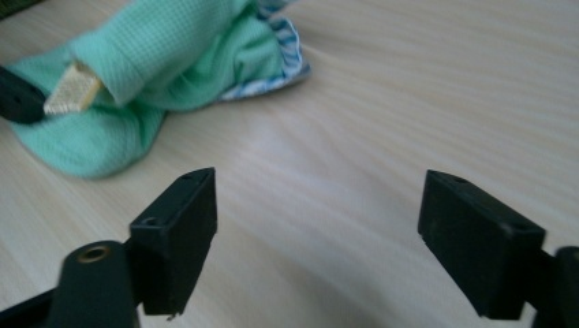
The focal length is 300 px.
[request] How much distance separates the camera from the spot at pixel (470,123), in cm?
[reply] about 17.7 cm
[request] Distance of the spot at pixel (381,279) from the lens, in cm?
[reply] about 13.3 cm
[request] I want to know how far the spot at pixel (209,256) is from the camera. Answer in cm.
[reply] about 14.3 cm
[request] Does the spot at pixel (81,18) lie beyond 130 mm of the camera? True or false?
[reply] true
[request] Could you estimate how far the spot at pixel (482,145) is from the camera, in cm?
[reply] about 16.8 cm
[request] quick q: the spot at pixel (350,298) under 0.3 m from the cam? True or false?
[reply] true
